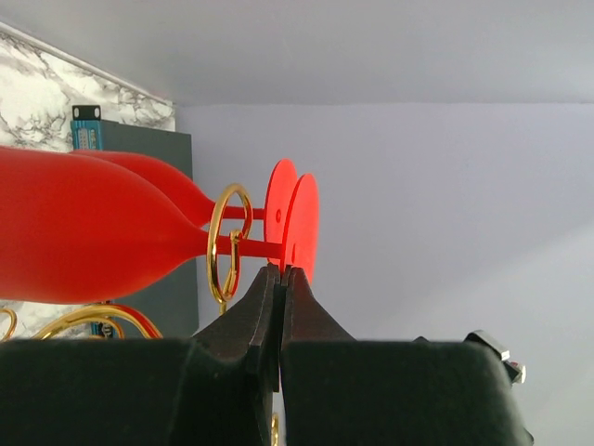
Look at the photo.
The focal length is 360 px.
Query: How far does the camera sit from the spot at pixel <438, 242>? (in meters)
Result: Somewhere near 0.766 m.
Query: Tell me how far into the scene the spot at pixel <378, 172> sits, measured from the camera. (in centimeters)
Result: Estimated at 77.5 cm.
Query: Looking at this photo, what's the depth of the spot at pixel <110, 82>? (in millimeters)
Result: It's 581 mm away.
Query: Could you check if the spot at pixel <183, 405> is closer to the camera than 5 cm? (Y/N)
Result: Y
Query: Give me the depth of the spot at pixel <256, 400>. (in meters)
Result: The depth is 0.063 m.
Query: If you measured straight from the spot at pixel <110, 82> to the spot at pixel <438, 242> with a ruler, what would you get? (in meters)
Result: ~0.680 m
